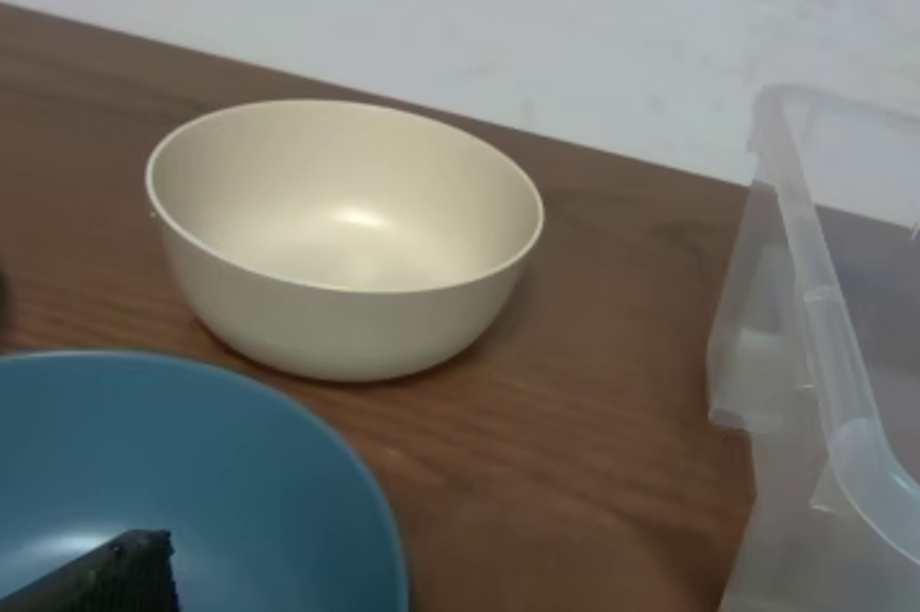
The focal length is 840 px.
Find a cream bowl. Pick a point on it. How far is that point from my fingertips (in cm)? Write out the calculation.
Where the fingertips would meet: pixel (553, 570), depth ≈ 9.5 cm
Cream bowl: pixel (352, 220), depth ≈ 43.8 cm
Forward = object depth - fingertip depth = 43.8 - 9.5 = 34.3 cm
Right of the fingertips ≈ -10.8 cm
Down from the fingertips ≈ -6.1 cm
Total distance = √(forward² + right² + down²) = √(34.3² + (-10.8)² + (-6.1)²) = 36.5 cm
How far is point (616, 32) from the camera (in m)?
0.566
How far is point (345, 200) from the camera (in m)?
0.438
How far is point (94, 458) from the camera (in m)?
0.263
